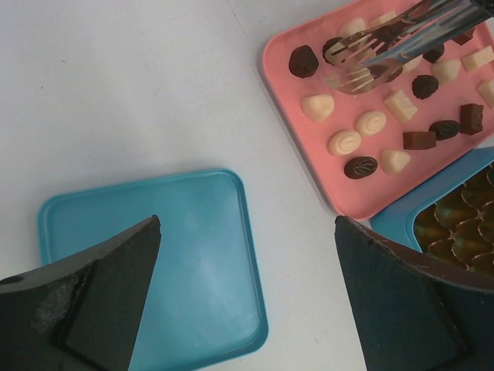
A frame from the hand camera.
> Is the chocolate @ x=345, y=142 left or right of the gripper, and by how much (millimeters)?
Right 106 millimeters
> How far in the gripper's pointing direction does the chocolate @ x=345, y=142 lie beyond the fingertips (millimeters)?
162 millimeters
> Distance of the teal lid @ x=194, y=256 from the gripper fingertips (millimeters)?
162 millimeters
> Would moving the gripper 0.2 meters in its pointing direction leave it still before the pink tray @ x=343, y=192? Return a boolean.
False
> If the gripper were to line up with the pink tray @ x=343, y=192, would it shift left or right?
Right
